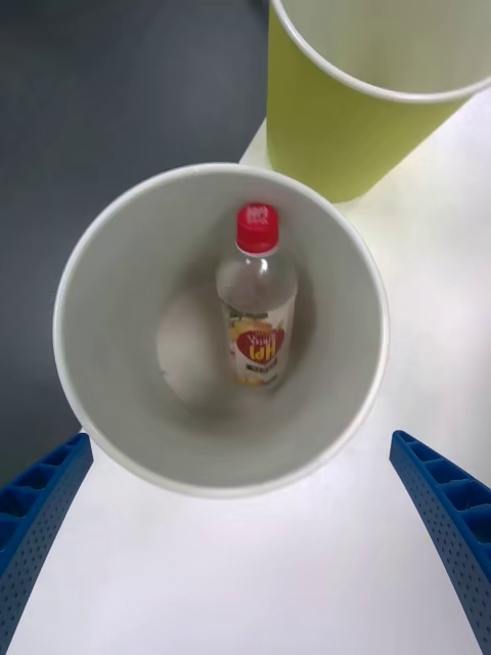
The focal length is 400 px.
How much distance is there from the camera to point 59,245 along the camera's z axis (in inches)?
19.42

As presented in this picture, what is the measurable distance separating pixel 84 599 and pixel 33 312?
12.85 inches

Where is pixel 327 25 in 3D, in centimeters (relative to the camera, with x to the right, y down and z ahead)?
(9.0, -32.5, 42.5)

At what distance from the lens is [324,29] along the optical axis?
430 millimetres

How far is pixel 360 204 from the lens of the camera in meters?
0.512

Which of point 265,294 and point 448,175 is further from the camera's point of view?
point 448,175

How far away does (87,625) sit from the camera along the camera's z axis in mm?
430

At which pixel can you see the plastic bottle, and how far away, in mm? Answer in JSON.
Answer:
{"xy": [260, 307], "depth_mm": 320}

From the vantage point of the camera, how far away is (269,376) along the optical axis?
40.9cm

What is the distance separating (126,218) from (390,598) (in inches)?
19.24

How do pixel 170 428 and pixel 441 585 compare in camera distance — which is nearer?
pixel 170 428

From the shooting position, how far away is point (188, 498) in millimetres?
453

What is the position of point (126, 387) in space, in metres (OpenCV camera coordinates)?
(-0.096, 0.047, 0.329)

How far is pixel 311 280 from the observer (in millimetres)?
342

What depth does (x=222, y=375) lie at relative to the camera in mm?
450

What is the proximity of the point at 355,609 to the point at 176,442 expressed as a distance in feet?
1.050

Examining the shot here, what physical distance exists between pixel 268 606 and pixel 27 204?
55.6 centimetres

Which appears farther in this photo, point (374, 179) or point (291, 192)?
point (374, 179)
